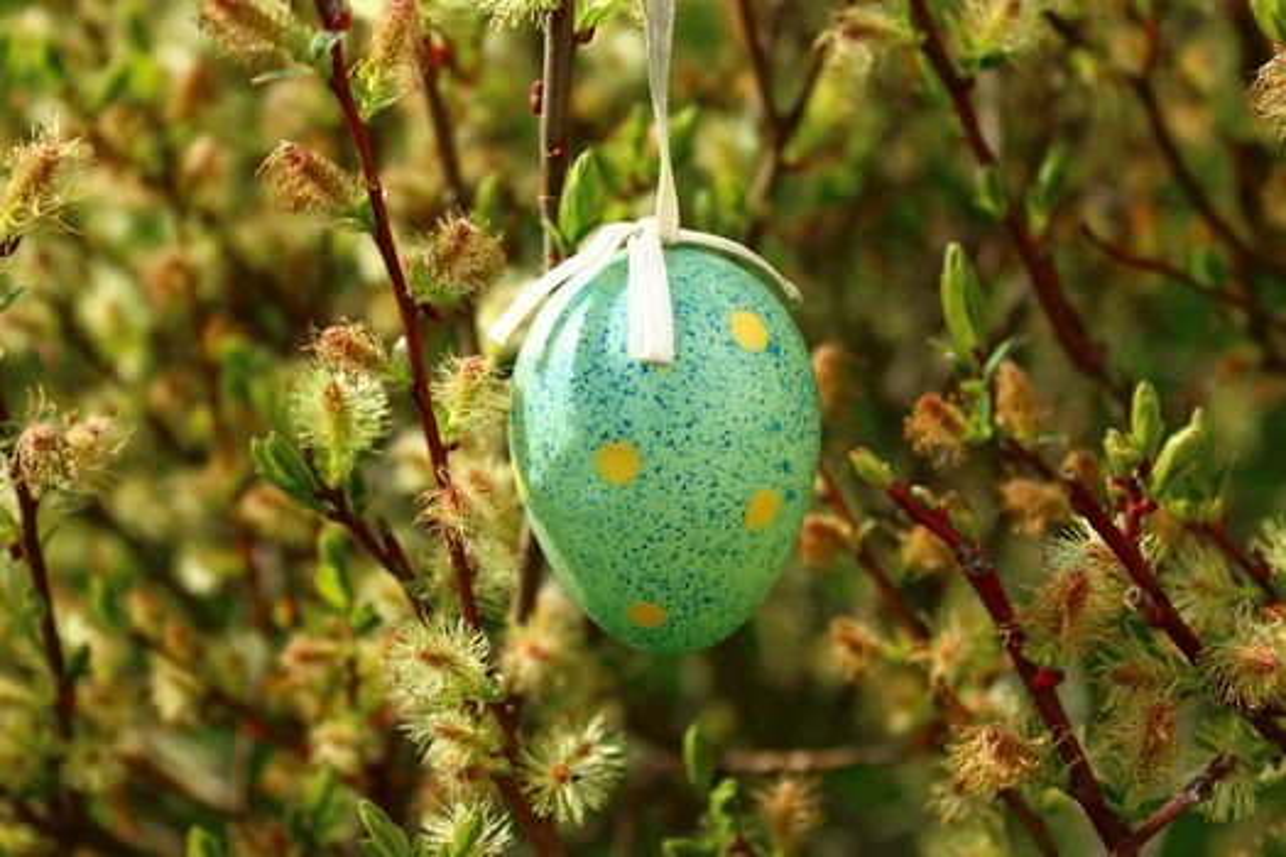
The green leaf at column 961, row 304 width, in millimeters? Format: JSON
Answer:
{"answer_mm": 6}
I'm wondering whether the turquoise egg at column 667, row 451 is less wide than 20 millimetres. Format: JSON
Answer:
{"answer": false}
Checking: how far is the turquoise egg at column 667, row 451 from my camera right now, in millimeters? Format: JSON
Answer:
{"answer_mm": 358}
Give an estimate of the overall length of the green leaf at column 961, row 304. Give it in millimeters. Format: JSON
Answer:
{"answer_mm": 19}
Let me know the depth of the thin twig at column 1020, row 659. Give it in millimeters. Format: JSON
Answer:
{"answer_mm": 371}
